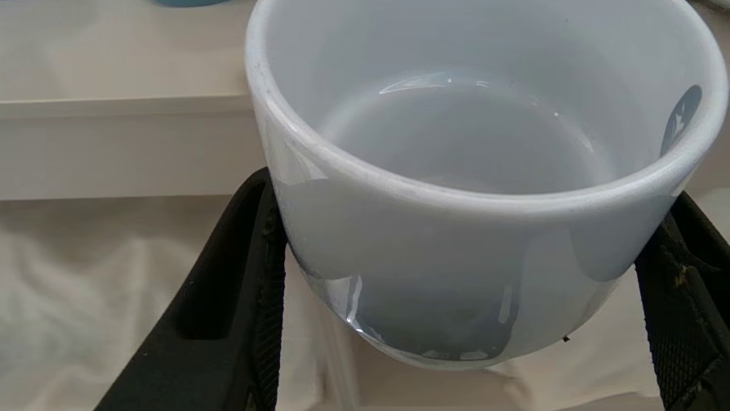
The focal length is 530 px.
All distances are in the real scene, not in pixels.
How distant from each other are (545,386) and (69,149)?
1.982 feet

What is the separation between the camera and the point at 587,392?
0.679 m

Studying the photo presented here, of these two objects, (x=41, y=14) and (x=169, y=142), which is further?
(x=41, y=14)

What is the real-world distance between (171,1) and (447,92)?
0.491 m

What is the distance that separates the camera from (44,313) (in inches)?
29.60

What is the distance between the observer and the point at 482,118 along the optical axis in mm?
132

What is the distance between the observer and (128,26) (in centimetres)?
51.5

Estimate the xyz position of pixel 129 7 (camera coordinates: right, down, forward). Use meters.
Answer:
(-0.236, -0.200, 0.553)

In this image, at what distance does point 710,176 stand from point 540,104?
0.376m

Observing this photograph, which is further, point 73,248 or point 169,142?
point 73,248

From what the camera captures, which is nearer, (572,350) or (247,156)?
(247,156)

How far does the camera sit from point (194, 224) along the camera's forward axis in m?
0.711

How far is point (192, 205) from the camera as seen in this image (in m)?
0.736

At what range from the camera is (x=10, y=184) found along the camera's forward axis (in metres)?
0.484

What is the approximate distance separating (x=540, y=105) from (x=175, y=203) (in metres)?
0.683

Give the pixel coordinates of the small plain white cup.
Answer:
[485, 155]

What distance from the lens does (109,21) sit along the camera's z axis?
52.6cm

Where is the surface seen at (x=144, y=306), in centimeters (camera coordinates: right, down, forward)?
(-28.6, 13.2, 71.5)
